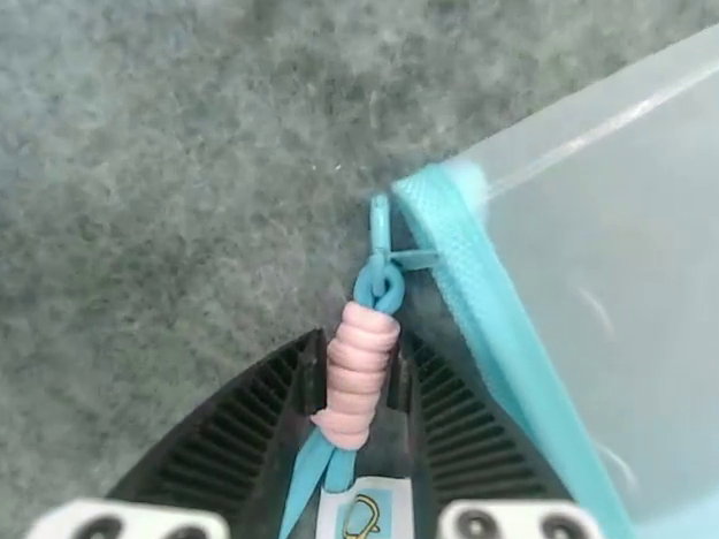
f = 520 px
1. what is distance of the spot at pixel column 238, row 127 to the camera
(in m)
0.120 metres from the camera.
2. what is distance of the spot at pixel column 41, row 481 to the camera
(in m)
0.133 metres from the camera.
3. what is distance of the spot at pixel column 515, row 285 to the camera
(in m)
0.130 metres from the camera.
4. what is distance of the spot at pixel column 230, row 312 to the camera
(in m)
0.128 metres from the camera.
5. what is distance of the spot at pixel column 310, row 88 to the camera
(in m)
0.119 metres from the camera.
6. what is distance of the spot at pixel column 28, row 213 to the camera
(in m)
0.121 metres from the camera.
